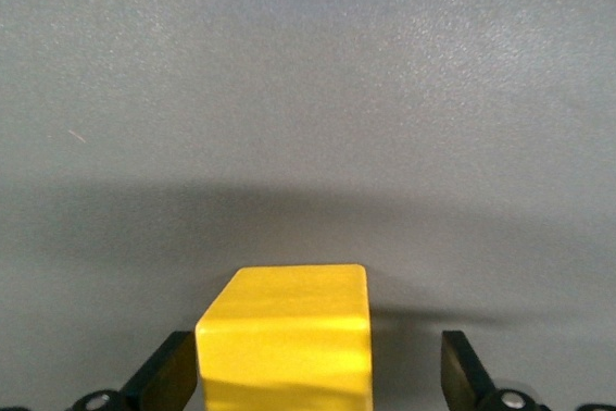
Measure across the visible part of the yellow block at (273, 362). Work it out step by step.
True size ≈ 4.6 cm
Edges: (199, 364), (371, 360)
Apparent size = √((371 − 199)² + (364 − 360)²) = 172 px
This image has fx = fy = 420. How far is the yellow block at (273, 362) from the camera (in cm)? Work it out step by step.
Distance from the camera = focal length × true size / apparent size = 420 × 4.6 / 172 = 11.2 cm
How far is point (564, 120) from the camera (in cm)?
15.6
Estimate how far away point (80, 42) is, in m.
0.15
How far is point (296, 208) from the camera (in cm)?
16.1
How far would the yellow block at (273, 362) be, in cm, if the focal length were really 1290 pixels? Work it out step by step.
Distance from the camera = focal length × true size / apparent size = 1290 × 4.6 / 172 = 34.5 cm
